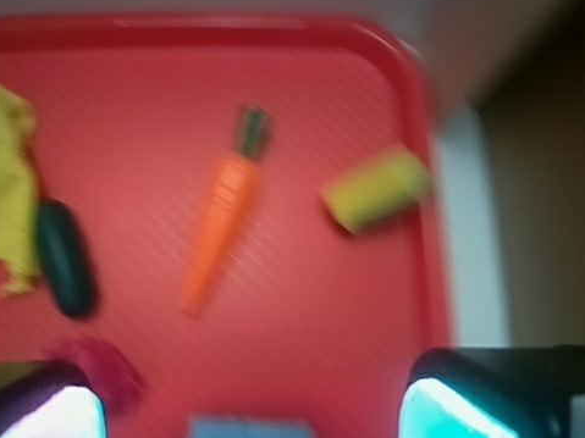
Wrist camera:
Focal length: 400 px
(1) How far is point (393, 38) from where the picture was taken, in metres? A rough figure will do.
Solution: about 0.29 metres
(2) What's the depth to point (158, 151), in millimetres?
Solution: about 258 millimetres
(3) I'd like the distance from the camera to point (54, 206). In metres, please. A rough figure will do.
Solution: about 0.22 metres
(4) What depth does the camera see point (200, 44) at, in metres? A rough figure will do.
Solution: about 0.28 metres
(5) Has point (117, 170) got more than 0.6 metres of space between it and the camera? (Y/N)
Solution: N
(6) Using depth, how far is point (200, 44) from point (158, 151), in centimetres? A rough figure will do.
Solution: about 8 centimetres
